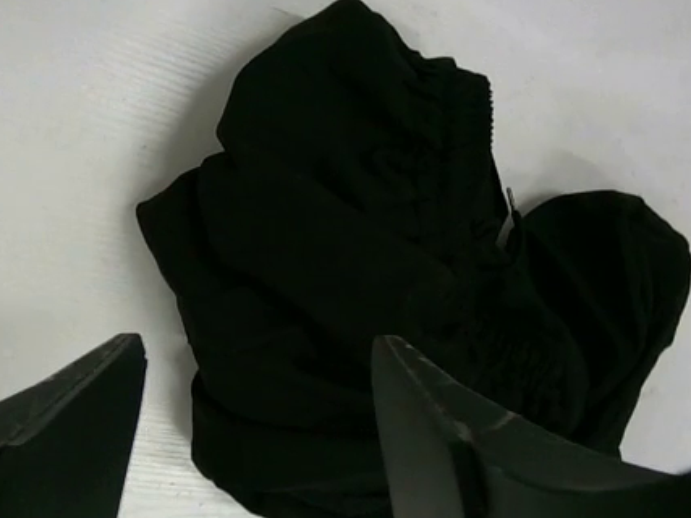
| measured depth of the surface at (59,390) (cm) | 9.9 |
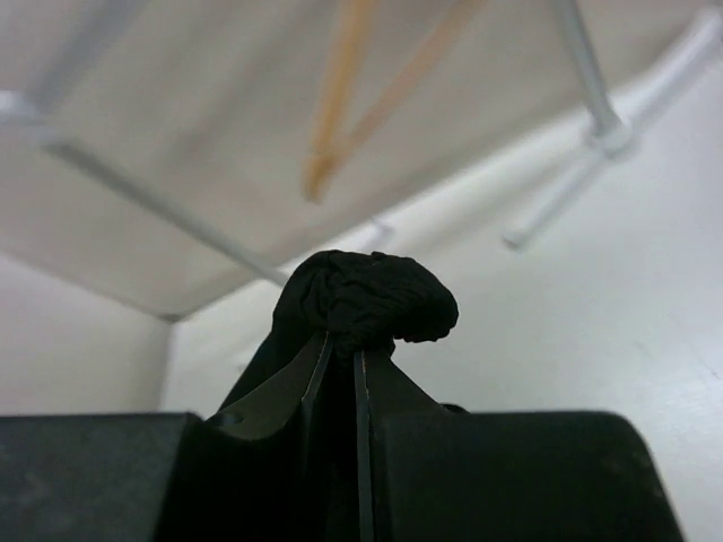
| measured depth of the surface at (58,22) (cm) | 47.3 |
